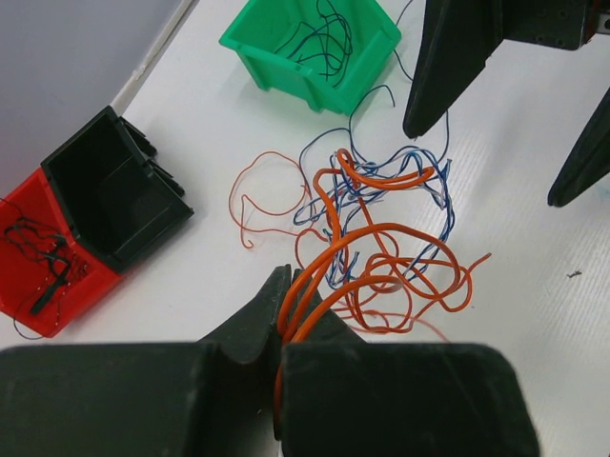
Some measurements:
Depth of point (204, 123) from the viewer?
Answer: approx. 52.2 centimetres
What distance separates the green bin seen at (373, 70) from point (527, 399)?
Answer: approx. 36.9 centimetres
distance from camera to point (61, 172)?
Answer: approx. 48.3 centimetres
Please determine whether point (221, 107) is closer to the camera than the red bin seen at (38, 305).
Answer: nope
